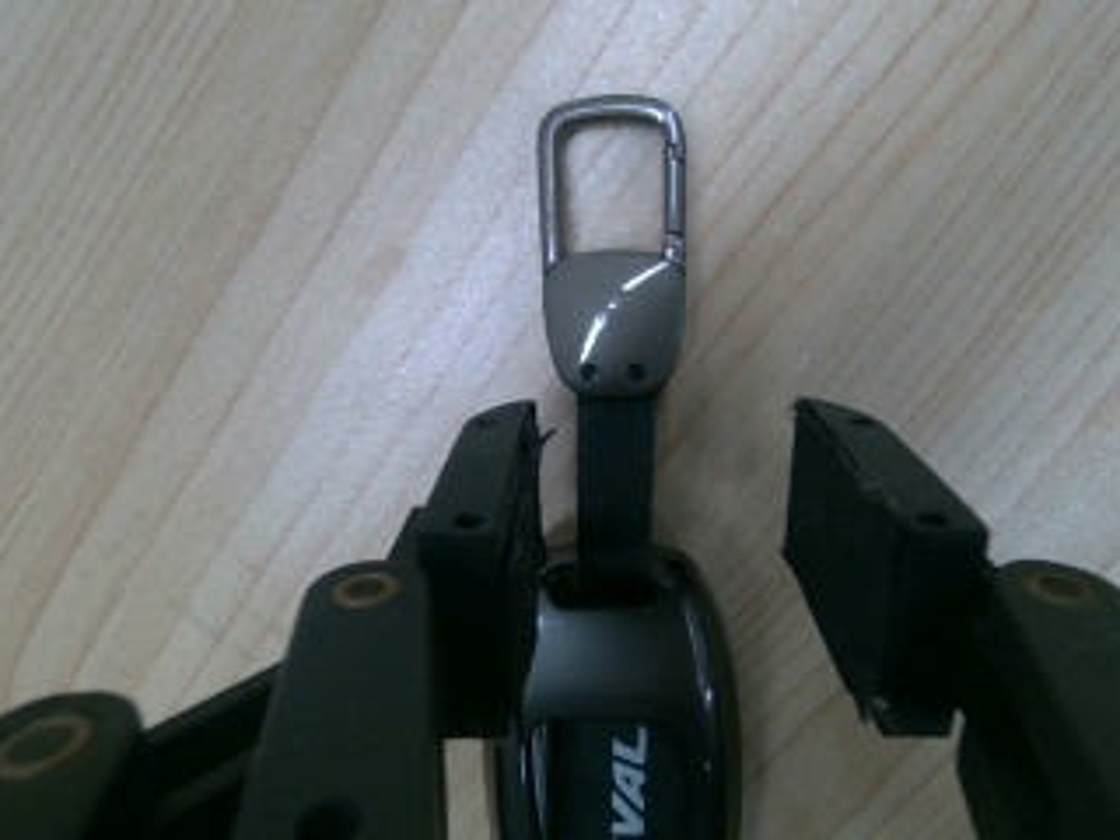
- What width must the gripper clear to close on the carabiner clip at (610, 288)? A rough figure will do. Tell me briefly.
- Close to 21 millimeters.
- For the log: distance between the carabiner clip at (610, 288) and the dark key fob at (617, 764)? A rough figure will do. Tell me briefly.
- roughly 65 millimeters
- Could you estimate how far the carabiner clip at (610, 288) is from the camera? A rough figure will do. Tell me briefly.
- Roughly 111 millimeters from the viewpoint.
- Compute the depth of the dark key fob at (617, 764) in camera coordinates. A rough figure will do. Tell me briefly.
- 98 millimeters, roughly.
